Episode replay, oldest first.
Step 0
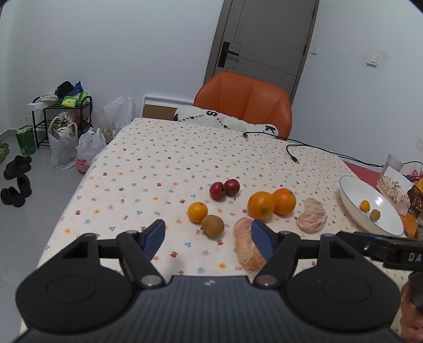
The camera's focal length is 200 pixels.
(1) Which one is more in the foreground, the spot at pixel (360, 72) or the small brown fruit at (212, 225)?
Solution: Pretty sure it's the small brown fruit at (212, 225).
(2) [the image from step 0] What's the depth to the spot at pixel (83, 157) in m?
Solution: The spot at pixel (83, 157) sits about 1.231 m away.
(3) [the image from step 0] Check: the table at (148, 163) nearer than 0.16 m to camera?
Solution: No.
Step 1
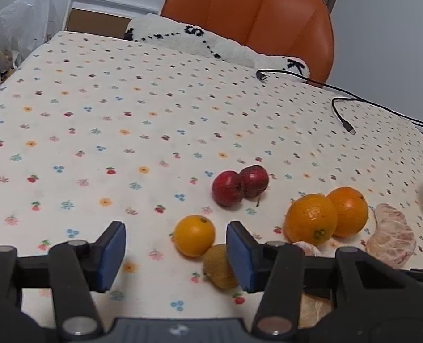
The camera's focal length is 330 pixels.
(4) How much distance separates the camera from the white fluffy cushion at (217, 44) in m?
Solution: About 0.780 m.
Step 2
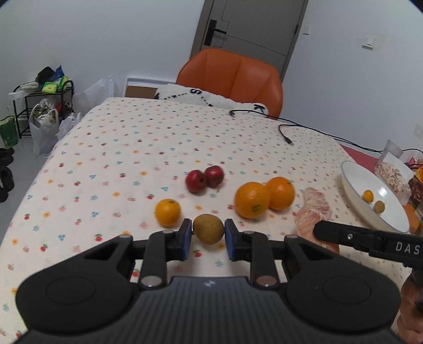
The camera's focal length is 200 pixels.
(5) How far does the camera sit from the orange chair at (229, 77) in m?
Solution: Depth: 0.819 m.
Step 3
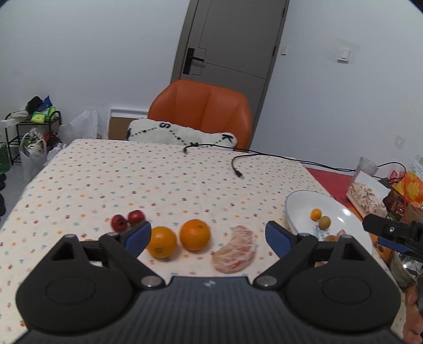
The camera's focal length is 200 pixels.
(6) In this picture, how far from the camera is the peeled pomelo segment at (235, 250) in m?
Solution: 0.243 m or so.
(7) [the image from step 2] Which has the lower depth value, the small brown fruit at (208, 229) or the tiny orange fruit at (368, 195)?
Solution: That would be the small brown fruit.
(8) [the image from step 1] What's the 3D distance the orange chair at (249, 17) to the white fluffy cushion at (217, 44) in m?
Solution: My estimate is 0.164 m.
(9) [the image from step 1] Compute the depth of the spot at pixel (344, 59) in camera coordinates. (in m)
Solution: Maybe 1.548 m.
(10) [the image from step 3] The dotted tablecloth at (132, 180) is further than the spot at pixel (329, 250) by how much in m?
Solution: Looks like 0.267 m.
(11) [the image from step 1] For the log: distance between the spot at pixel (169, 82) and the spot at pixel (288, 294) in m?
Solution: 0.338 m
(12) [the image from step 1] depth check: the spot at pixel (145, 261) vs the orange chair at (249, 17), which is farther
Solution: My answer is the orange chair at (249, 17).
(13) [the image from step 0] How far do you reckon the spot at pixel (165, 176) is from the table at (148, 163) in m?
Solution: Straight line: 0.046 m.
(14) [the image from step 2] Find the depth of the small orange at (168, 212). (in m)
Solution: Somewhere near 0.170 m.
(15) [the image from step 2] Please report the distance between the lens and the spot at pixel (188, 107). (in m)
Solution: The depth is 0.443 m.
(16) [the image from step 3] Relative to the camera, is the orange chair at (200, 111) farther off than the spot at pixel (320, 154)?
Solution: No.
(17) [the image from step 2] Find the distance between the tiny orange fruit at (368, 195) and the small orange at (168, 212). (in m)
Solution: About 0.373 m.
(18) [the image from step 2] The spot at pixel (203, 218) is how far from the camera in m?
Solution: It's about 0.156 m away.
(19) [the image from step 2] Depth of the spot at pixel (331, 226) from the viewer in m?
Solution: Its depth is about 0.144 m.
